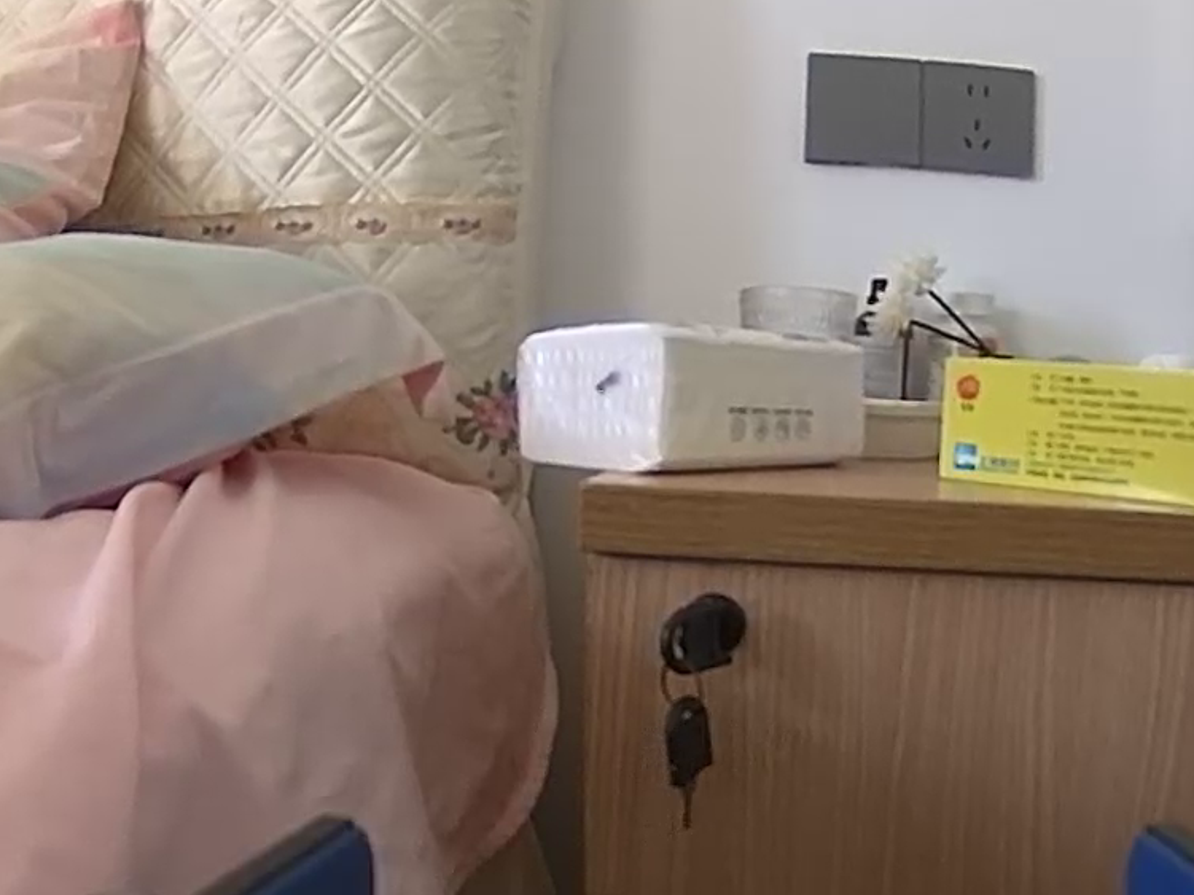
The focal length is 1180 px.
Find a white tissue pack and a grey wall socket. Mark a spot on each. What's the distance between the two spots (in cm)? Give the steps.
White tissue pack: pixel (690, 398), depth ≈ 45.6 cm
Grey wall socket: pixel (917, 115), depth ≈ 82.6 cm
Difference in the image plane ≈ 30.0 cm
Depth difference = 82.6 − 45.6 = 37.0 cm
Straight-line distance = √(difference in the image plane² + depth difference²) = √(30.0² + 37.0²) = 47.6 cm
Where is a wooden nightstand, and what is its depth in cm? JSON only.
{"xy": [1061, 741], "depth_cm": 43.0}
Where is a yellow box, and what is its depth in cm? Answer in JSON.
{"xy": [1132, 441], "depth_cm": 43.8}
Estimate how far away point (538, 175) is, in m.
0.76
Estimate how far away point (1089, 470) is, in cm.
45.1
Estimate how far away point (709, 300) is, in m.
0.85
